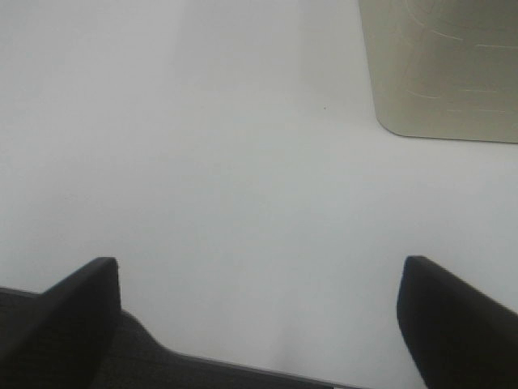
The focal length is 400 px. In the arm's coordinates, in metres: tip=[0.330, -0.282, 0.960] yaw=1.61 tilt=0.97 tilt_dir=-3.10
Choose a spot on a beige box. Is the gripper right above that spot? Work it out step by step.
Beige box: at (445, 73)
Spot straight below the gripper: below the image
Offset right in the image ≈ 0.164 m
Offset up in the image ≈ 0.229 m
Image right, in the arm's axes = (cos(yaw), sin(yaw)) = (cos(1.61), sin(1.61)) = (-0.039, 0.999)
Image up, in the arm's axes = (-sin(yaw), cos(yaw)) = (-0.999, -0.039)
Move = offset right × image right + offset up × image up = 0.164 × (-0.039, 0.999) + 0.229 × (-0.999, -0.039) = (-0.235, 0.155) m
Goal = tip + move = (0.330, -0.282) + (-0.235, 0.155) = (0.095, -0.127) m
Distance to move = √((-0.235)² + 0.155²) = 0.282 m
Lined up (within 0.02 m)? 0.282 ≥ 0.02, so no
